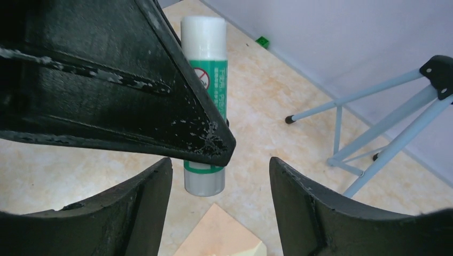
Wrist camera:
Q1. Measure the sideways offset of the pale blue tripod from the jaws. Answer in a sentence.
A1. For the fingers to line up with the pale blue tripod, the hand should shift 25.8 centimeters right.

Q2. What is the depth gap between the gripper fingertips and the pale blue tripod, along the approach direction only? Answer in a sentence.
A2. The pale blue tripod lies ahead of the gripper tips, along the gripper axis, by 15.2 centimeters.

